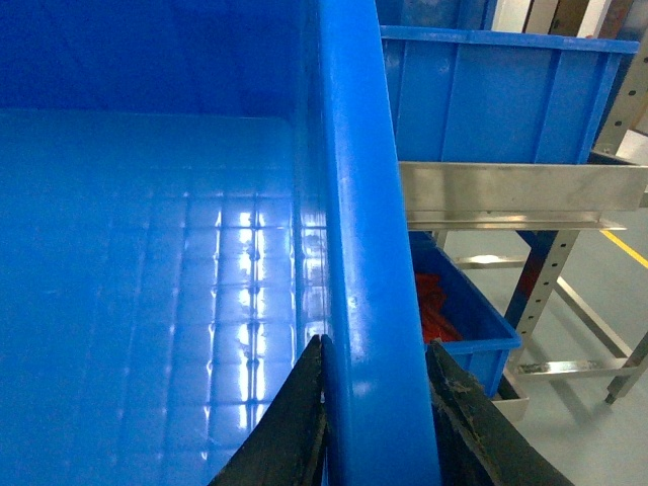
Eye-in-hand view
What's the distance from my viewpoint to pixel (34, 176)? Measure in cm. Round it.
25 cm

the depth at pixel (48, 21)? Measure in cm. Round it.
24 cm

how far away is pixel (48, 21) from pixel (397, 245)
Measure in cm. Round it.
27 cm

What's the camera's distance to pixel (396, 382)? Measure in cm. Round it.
7 cm

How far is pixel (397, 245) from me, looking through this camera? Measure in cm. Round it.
8 cm

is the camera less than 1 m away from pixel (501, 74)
yes

